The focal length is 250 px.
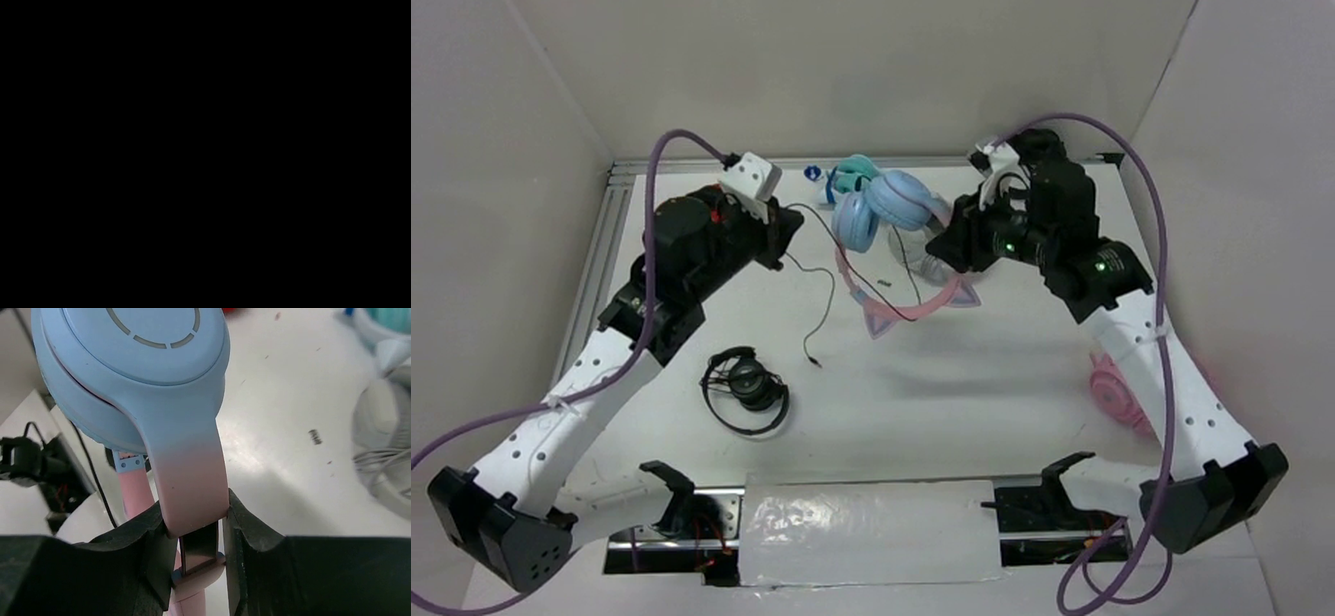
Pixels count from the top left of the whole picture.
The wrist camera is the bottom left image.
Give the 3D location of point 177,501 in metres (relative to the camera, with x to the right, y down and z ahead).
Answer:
(-0.013, 0.016, 0.095)

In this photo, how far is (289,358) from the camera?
470 millimetres

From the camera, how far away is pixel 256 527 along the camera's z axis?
8.6 centimetres

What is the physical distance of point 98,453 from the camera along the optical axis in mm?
577

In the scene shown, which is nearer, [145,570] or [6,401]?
[145,570]

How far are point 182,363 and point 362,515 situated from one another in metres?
0.379

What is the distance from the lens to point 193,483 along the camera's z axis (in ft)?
0.318

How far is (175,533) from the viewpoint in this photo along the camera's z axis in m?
0.098

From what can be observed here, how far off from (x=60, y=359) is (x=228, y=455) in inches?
15.28

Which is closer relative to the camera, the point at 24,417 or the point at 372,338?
the point at 372,338

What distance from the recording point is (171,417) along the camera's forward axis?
3.72 inches

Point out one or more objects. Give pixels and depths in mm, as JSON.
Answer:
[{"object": "pink headband", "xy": [189, 481], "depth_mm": 96}]

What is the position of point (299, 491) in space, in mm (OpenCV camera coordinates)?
(142, 51, 408)

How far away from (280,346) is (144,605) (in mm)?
507

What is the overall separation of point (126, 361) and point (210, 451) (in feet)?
0.144

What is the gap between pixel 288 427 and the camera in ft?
1.442

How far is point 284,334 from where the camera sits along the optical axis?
1.591ft

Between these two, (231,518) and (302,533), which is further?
(302,533)
